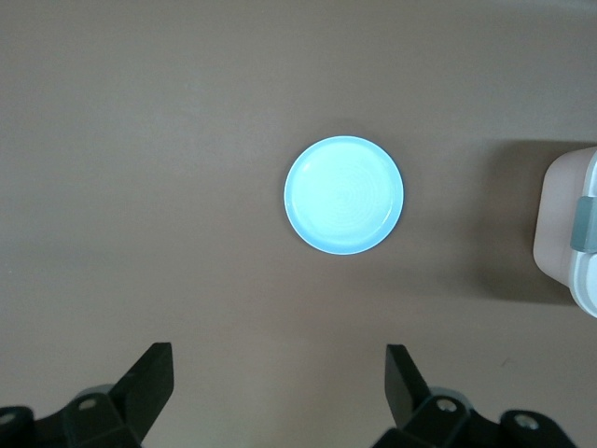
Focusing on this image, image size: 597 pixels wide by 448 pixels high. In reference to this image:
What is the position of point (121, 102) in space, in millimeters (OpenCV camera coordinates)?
(-294, -206, 588)

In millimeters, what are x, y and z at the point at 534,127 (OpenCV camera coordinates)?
(359, -154, 551)

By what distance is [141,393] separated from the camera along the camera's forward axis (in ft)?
0.400

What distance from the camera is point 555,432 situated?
0.094 m

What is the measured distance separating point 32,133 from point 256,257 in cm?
43.3

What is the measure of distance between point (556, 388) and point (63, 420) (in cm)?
74.6

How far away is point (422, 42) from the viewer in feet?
1.784

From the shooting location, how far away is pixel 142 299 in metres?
0.636

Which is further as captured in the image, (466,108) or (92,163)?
(92,163)

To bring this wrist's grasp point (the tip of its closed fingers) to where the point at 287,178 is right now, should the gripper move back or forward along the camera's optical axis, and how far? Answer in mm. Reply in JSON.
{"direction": "forward", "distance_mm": 407}

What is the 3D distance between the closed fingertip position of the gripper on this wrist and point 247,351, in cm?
50.5

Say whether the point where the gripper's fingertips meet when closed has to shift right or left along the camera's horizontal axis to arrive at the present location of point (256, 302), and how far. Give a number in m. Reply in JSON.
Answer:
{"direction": "left", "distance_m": 0.066}

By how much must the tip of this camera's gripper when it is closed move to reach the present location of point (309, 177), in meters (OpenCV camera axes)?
(0.023, -0.142, 0.414)

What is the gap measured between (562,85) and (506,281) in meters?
0.311

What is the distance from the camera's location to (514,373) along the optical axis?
61.0 cm

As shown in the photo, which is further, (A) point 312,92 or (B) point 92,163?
(B) point 92,163

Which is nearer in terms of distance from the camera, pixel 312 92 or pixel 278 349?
pixel 312 92

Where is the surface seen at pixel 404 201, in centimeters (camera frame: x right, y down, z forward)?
(16.5, -4.3, 58.1)

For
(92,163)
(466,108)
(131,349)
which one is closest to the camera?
(466,108)

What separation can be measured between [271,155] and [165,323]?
0.350 meters

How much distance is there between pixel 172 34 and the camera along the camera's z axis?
0.567 metres

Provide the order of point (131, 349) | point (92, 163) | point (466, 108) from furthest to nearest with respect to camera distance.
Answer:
point (131, 349) → point (92, 163) → point (466, 108)

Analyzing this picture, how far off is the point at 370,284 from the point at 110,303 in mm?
460

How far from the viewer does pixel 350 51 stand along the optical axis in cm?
55.3

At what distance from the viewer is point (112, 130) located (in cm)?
59.6

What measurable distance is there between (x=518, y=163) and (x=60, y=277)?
0.797 m

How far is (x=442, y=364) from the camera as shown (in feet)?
2.023
